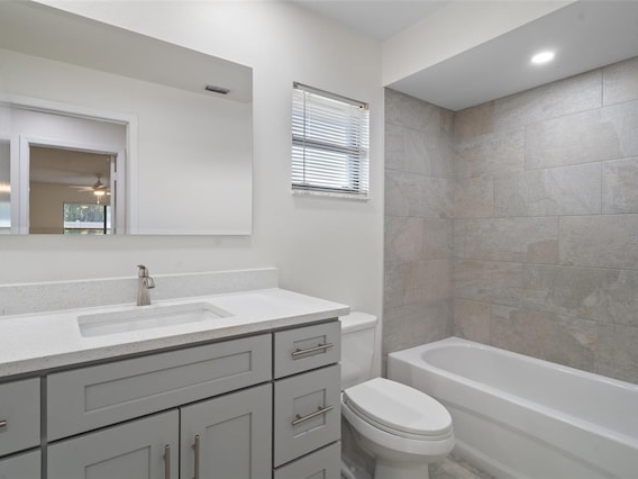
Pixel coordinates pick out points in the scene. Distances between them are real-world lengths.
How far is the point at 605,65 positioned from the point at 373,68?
132 centimetres

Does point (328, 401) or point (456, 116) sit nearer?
point (328, 401)

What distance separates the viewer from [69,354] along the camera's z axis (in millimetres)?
840

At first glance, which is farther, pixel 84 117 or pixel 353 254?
pixel 353 254

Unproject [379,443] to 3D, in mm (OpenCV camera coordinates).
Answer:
(258, 881, 1543)

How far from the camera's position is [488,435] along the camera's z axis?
6.35 ft

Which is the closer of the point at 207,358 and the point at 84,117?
the point at 207,358

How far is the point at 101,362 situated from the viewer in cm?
89

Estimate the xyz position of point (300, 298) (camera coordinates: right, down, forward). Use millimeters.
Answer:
(-82, 257, 1551)

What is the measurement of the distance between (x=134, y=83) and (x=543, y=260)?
2.54 m

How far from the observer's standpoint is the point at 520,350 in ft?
8.14

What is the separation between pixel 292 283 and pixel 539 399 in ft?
5.70

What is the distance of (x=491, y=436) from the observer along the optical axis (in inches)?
75.6

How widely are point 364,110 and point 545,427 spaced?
78.1 inches

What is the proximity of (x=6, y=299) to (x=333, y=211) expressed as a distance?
1.54 meters

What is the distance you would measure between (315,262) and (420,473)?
1.13 meters

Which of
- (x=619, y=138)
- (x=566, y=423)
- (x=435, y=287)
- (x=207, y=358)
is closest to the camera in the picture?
(x=207, y=358)

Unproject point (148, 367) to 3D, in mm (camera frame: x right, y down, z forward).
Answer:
(-459, 344, 949)

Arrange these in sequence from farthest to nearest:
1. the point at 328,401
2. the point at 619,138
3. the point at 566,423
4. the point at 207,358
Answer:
the point at 619,138 > the point at 566,423 > the point at 328,401 > the point at 207,358

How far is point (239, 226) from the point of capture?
1742 millimetres

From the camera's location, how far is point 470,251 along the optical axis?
2.78m

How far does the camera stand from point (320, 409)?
1.29 metres

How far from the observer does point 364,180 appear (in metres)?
2.30
